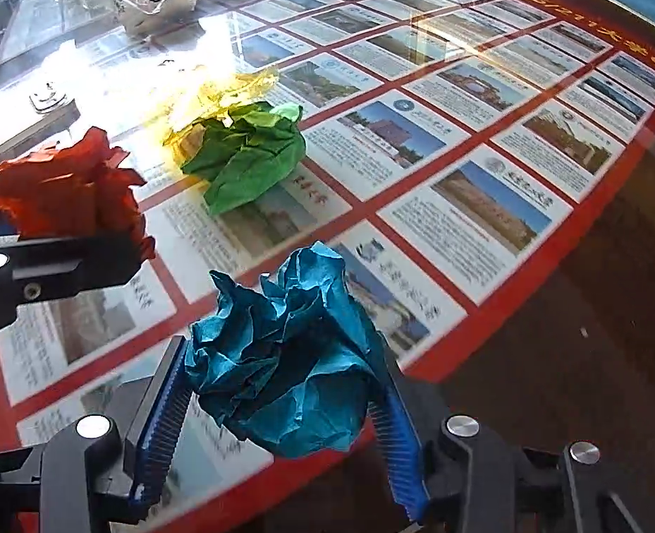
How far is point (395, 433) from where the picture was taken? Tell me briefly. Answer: Roughly 9.0 cm.
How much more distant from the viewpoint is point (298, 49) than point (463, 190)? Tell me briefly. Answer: Just about 11.1 cm.
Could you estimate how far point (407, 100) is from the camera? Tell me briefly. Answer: 29.1 cm from the camera.
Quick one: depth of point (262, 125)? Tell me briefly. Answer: Approximately 21.8 cm.
